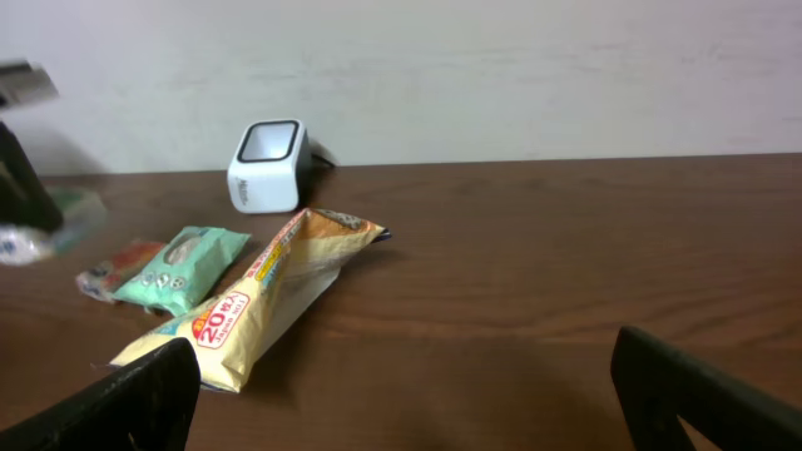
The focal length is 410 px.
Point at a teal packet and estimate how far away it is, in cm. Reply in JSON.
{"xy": [171, 283], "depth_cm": 35.7}
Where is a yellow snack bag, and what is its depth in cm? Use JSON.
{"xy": [238, 323], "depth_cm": 24.8}
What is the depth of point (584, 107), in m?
0.553
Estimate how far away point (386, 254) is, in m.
0.421
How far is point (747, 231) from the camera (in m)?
0.400
